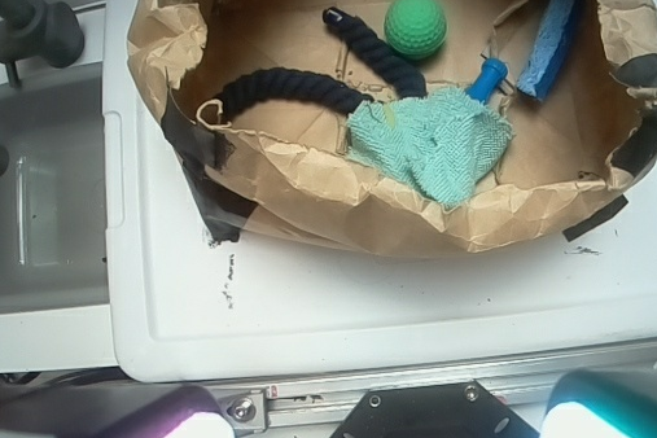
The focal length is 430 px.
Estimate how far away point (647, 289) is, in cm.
28.6
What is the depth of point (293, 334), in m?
0.29
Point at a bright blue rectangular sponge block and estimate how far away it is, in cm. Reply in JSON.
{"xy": [563, 14], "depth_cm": 25.3}
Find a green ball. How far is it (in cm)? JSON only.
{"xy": [415, 20], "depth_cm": 27.2}
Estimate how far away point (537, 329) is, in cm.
28.6
